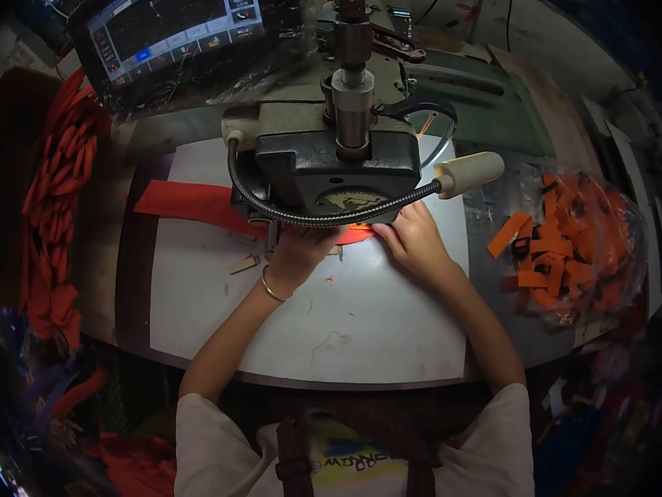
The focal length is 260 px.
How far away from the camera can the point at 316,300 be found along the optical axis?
1.181 feet

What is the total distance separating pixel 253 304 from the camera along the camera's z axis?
0.320 meters

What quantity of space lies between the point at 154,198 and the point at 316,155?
0.388 m

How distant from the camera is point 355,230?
35.7cm

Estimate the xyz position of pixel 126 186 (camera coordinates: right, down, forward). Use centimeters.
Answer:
(-45.7, -14.1, 42.4)

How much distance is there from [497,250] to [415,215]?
0.173 meters

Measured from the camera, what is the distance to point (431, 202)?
37.5 centimetres

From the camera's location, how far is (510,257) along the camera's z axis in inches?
14.41

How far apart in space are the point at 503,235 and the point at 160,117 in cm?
74.7

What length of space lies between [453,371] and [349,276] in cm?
22.0

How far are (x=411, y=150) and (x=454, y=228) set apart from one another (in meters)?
0.263

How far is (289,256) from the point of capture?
30.4 cm

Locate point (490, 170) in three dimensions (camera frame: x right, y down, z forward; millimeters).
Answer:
(119, -58, 156)

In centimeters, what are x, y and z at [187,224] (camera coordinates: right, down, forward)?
(-24.9, -4.2, 39.3)

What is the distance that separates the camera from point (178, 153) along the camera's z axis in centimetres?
42.3

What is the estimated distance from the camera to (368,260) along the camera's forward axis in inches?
14.47

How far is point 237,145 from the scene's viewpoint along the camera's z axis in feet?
0.554
